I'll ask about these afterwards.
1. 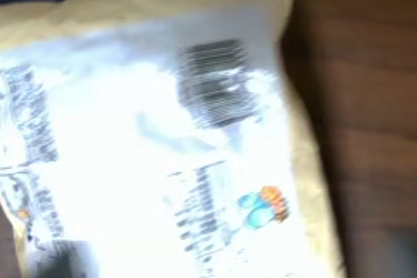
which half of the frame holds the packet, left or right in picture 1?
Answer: Left
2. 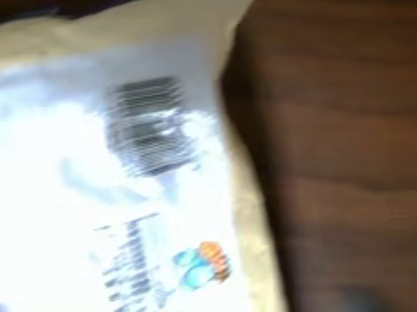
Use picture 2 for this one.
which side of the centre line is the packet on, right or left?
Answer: Left
